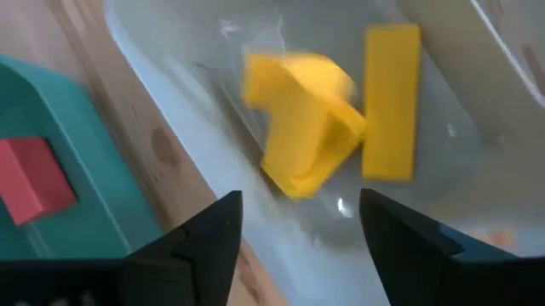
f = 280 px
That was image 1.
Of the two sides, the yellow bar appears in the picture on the right.
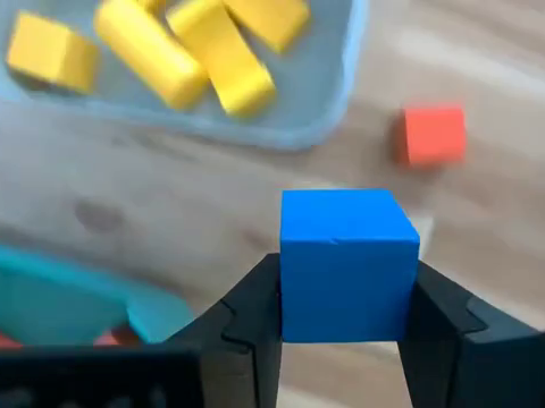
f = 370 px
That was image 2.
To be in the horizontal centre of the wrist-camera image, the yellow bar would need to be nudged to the right.
